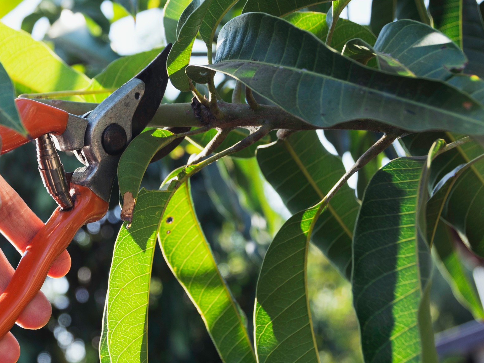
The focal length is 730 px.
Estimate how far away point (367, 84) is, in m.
0.26
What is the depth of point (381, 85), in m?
0.26
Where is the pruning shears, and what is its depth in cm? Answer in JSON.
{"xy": [66, 192], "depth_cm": 37.5}
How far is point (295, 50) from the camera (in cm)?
28.3
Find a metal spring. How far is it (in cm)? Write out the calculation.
Pixel: (53, 172)
Edge pixels: (41, 136), (65, 209)
Apparent size = √((65 − 41)² + (209 − 136)²) = 77 px
True size ≈ 3.9 cm
Distance = focal length × true size / apparent size = 730 × 3.9 / 77 = 37.0 cm
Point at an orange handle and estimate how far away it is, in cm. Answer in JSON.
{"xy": [26, 280], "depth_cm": 37.3}
